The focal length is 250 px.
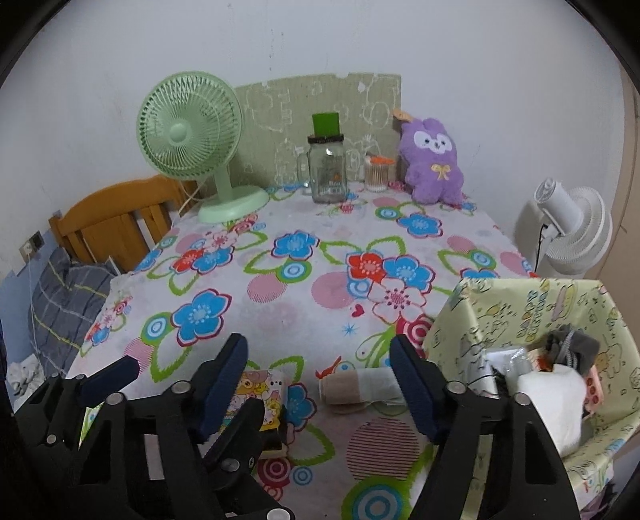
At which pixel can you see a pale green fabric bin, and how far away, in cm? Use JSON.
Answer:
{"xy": [520, 308], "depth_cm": 14.7}

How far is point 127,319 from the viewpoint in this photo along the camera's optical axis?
0.284m

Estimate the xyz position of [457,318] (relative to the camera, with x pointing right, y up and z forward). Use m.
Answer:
(0.089, -0.028, 0.138)

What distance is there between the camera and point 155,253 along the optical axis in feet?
1.389

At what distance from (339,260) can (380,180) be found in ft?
0.920

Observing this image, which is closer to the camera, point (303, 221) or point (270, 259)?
point (270, 259)

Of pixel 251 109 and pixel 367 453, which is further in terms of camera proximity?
pixel 251 109

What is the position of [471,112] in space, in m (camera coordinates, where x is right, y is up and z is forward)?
(0.390, 0.412, 0.436)

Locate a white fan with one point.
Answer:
(572, 228)

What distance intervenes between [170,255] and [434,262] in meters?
0.452

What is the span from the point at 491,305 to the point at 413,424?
0.374ft

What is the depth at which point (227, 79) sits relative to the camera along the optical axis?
43.0 centimetres

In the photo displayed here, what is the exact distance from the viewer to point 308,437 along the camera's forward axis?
0.168m

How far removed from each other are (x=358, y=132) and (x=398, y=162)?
12.6 cm

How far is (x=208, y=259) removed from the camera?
0.378m

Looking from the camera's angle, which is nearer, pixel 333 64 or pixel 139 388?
pixel 139 388

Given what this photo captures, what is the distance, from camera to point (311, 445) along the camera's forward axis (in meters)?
0.162

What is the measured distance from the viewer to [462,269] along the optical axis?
11.93 inches

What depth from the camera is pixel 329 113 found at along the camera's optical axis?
0.390 meters
